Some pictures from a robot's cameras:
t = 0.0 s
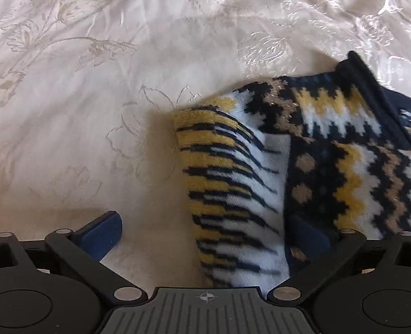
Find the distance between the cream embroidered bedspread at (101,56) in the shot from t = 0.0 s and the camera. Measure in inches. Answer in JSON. {"result_in": 7.0}
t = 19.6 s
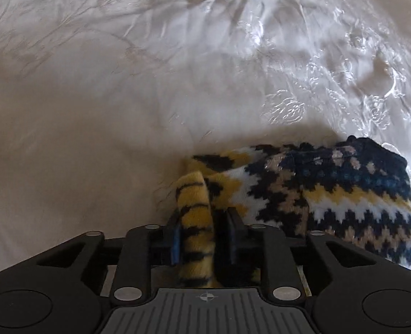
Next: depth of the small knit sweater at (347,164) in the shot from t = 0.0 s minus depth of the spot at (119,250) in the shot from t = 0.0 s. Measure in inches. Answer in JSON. {"result_in": 1.0}
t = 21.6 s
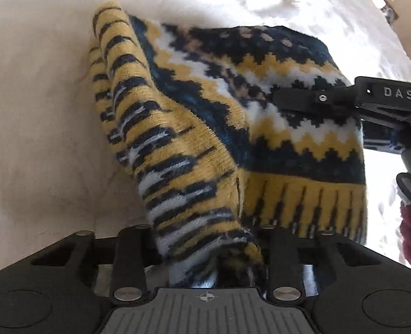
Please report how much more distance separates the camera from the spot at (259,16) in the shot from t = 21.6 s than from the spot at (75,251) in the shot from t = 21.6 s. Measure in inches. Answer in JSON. {"result_in": 8.5}
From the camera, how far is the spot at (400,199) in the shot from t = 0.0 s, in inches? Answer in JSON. {"result_in": 5.8}
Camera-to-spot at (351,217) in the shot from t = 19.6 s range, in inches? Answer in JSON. {"result_in": 6.6}
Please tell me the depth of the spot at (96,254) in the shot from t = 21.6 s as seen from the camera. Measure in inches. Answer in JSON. {"result_in": 3.4}
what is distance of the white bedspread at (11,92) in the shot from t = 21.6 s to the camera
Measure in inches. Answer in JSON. {"result_in": 4.4}
